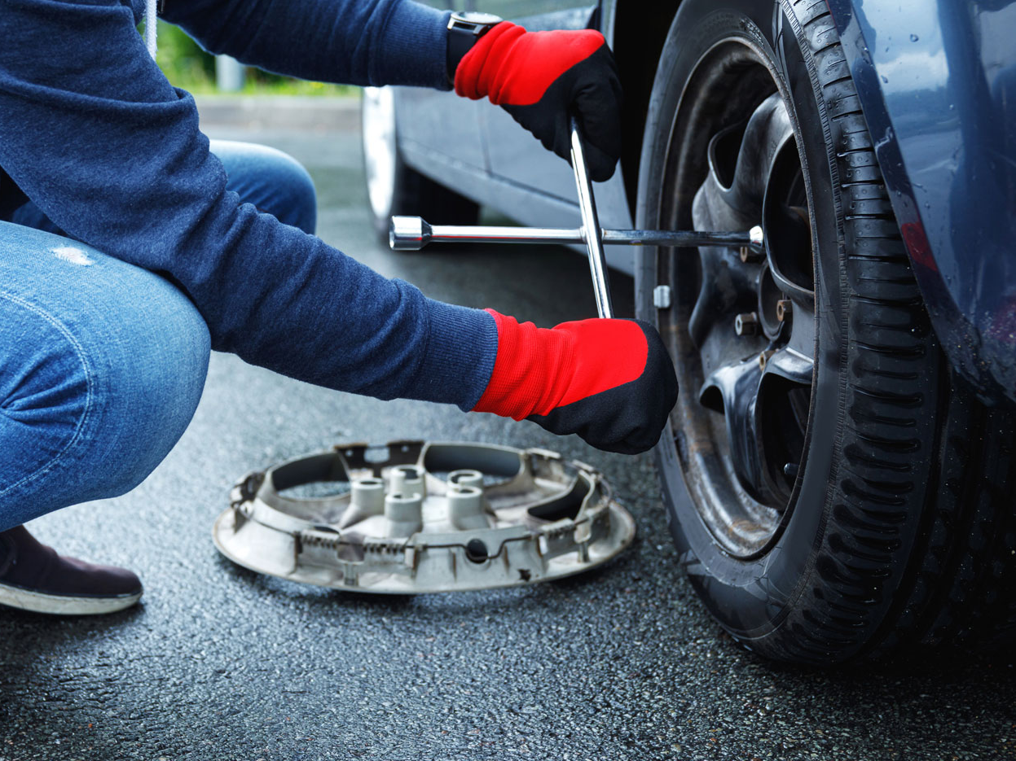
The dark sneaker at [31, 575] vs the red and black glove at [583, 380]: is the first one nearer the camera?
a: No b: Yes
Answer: a
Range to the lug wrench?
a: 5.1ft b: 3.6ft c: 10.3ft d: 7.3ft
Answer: a
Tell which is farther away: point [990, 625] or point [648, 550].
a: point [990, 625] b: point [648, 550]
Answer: b
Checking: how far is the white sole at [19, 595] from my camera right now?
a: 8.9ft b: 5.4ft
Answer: b
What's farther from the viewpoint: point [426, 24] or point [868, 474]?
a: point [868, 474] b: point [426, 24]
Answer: b
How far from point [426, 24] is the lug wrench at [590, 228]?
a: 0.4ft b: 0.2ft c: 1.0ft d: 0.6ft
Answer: c
